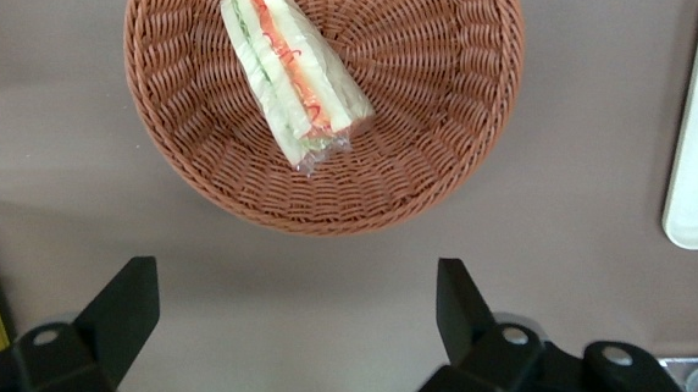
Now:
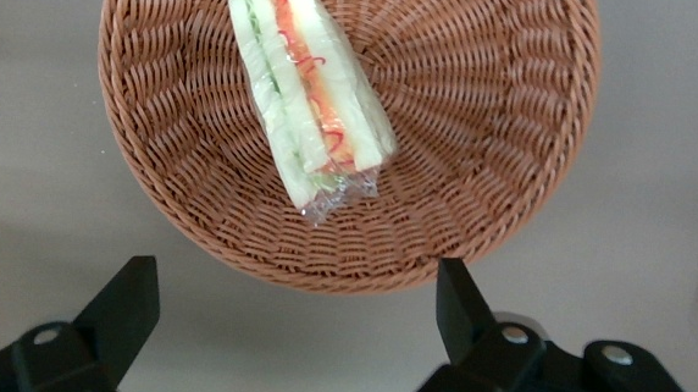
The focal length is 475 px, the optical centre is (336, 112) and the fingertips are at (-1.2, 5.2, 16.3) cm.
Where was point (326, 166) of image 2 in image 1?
[309, 132]
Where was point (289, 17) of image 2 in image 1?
[270, 21]
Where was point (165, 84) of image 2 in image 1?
[180, 85]
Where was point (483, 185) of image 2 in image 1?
[449, 132]
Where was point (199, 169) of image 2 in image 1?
[217, 149]
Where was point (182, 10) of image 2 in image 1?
[185, 23]
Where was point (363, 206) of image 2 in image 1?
[352, 162]
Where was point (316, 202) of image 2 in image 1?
[305, 159]
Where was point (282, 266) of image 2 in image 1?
[294, 218]
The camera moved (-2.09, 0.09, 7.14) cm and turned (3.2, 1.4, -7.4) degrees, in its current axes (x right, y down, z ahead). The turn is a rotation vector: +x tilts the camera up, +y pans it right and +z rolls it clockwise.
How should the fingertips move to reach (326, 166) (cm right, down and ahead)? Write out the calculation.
Match in image 1: (309, 132)
Lens distortion: small
With the camera's turn undone = (309, 132) rotated by (-3.2, -1.4, 7.4) degrees = (293, 154)
Disparity in x = 293 − 326 = -33 px
Pixels from centre = 293 − 336 = -43 px
Depth = (focal length × move right − pixels from centre × move ahead) / disparity = (475 × (-2.09) − (-43) × 7.14) / (-33) = (-992.75 − (-307.02)) / (-33) = -685.73 / (-33) = 20.8 cm
Right of the camera = (x − centre x) × depth / focal length = (326 − 336) × 20.8 / 475 = -0.4 cm
Down from the camera = (y − centre y) × depth / focal length = (166 − 112) × 20.8 / 475 = 2.4 cm
From the fingertips = (right, down, depth) − fingertips = (-0.4, 2.4, 20.8) − (-1.2, 5.2, 16.3) = (0.8, -2.8, 4.5) cm
Between the fingers? no
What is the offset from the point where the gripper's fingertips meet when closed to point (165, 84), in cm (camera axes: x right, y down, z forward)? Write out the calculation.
Match in image 1: (180, 85)
Lens distortion: small
With the camera's turn undone = (180, 85) rotated by (-3.2, -1.4, 7.4) degrees = (171, 91)
Disparity in y = 91 − 84 = 7 px, too small to triangulate
Estimated depth ≈ 31.2 cm
Right of the camera = (x − centre x) × depth / focal length = (165 − 336) × 31.2 / 475 = -11.2 cm
Down from the camera = (y − centre y) × depth / focal length = (84 − 112) × 31.2 / 475 = -1.8 cm
From the fingertips = (right, down, depth) − fingertips = (-11.2, -1.8, 31.2) − (-1.2, 5.2, 16.3) = (-10.0, -7.0, 14.9) cm
Between the fingers? no
